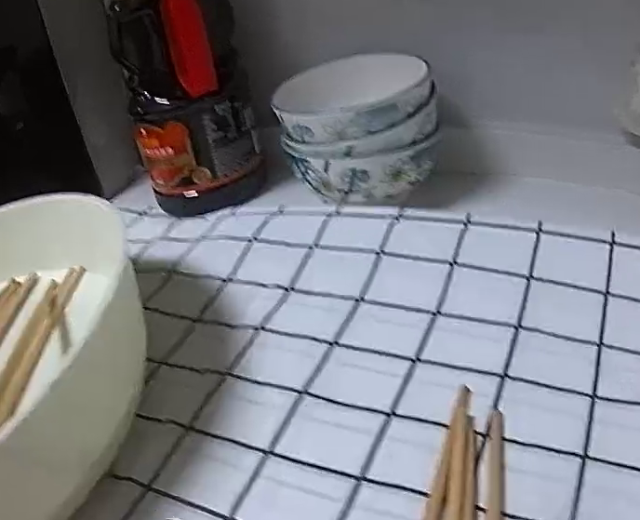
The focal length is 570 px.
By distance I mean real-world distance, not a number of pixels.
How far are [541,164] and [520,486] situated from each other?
30.0 cm

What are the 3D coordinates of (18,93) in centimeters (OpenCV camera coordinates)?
(-29.3, -18.1, 49.7)

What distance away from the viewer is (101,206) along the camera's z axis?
0.33 metres

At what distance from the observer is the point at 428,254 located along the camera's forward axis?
1.152 feet

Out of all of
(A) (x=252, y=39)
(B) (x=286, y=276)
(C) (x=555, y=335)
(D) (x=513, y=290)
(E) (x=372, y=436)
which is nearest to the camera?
(E) (x=372, y=436)

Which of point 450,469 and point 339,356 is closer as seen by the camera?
point 450,469

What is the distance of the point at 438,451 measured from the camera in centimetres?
24.0

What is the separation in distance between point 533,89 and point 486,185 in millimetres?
89

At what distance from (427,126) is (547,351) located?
0.593ft

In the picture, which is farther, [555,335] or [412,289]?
[412,289]

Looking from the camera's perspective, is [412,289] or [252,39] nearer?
[412,289]

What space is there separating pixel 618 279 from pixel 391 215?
0.15 meters

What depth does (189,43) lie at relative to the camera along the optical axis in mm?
396

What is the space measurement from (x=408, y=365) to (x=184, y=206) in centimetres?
25.8

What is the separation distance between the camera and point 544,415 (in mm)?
247

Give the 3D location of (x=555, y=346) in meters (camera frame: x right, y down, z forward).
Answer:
(0.124, 0.042, 0.282)

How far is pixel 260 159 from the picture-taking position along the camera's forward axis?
1.589ft

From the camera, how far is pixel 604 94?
1.299 feet

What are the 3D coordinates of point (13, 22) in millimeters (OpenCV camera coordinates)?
(-280, -239, 449)

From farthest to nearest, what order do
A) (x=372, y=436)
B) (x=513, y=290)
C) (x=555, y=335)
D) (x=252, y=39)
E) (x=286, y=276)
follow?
(x=252, y=39)
(x=286, y=276)
(x=513, y=290)
(x=555, y=335)
(x=372, y=436)

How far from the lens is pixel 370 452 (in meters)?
0.25

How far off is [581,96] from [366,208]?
0.641ft

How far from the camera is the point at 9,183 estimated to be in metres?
0.58
